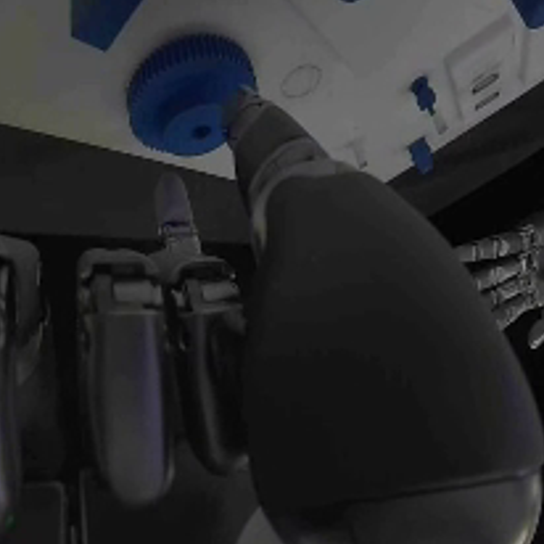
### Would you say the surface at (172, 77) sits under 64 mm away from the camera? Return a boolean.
False

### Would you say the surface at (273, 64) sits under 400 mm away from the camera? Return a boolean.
True

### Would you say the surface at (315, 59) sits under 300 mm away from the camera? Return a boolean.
True

